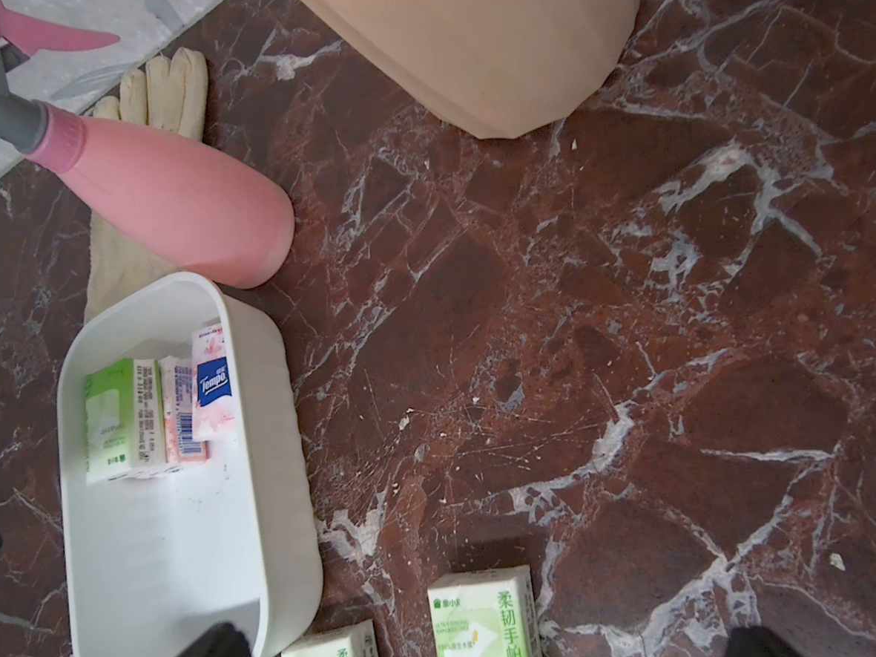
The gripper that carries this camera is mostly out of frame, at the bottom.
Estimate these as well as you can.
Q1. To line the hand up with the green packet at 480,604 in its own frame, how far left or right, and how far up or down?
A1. 5mm to the left, 142mm down

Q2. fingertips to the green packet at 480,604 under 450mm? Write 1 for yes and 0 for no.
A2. 1

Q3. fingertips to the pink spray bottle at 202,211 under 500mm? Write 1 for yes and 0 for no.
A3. 1

